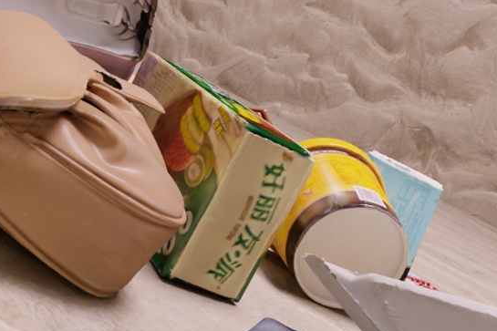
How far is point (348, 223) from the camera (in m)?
0.640
